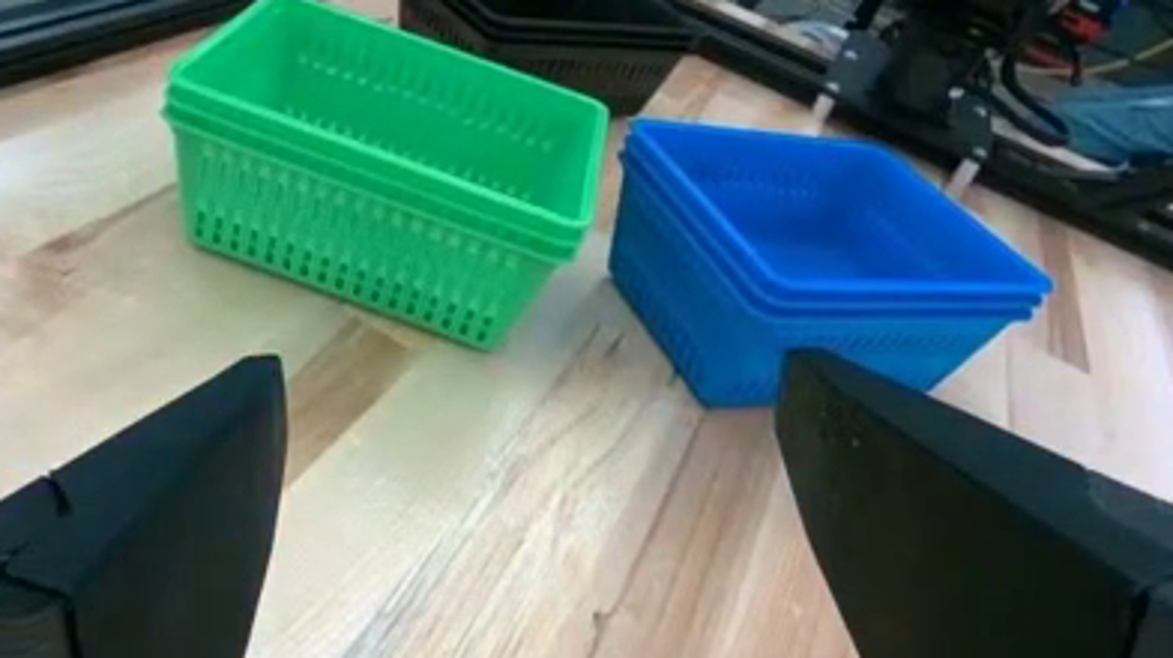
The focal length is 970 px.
Which is nearer in depth, the blue basket located at (x=722, y=336) or the black basket located at (x=602, y=49)?
A. the blue basket B. the black basket

A.

Please work out how wide the green basket located at (x=390, y=163) is.
A. 25.1 cm B. 14.8 cm

B.

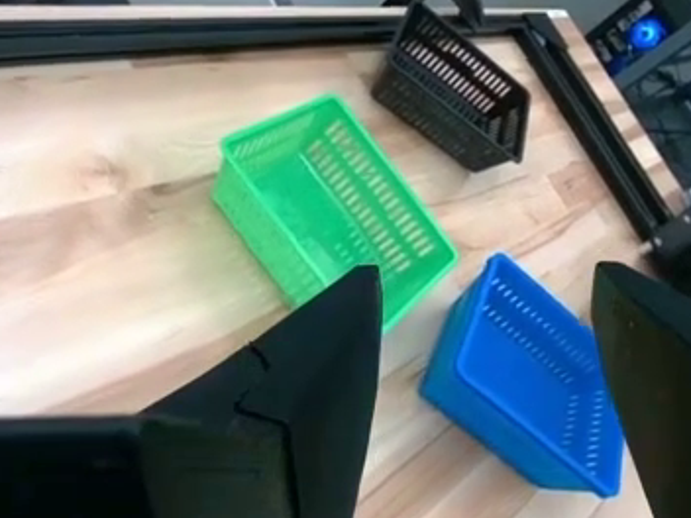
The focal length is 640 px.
Which is nearer in depth, the blue basket located at (x=515, y=383) or the black basket located at (x=472, y=87)?
A. the blue basket B. the black basket

A.

Please work out how wide the black basket located at (x=472, y=87) is.
A. 44.4 cm B. 26.7 cm C. 16.0 cm

C.

